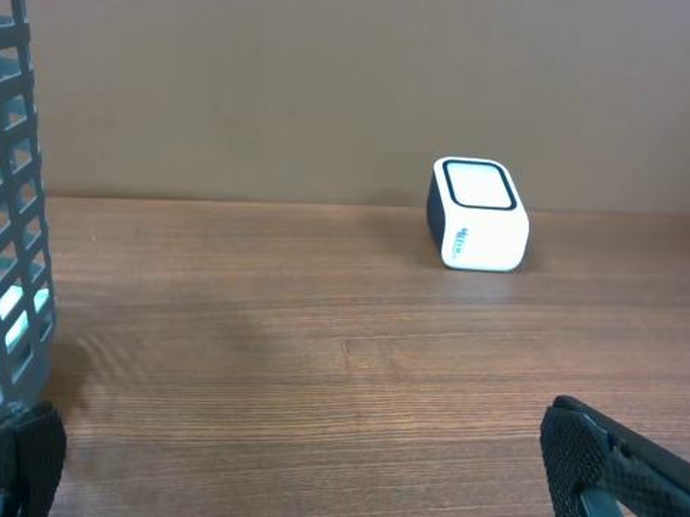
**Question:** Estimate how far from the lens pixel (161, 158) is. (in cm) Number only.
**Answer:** 57.9

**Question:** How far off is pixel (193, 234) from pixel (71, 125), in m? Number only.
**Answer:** 0.209

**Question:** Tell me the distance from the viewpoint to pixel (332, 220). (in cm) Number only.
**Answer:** 59.3

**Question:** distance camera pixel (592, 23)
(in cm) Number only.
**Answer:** 57.0

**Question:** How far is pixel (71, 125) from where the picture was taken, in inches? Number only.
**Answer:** 21.3

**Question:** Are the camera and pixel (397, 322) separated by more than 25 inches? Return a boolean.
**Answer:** false

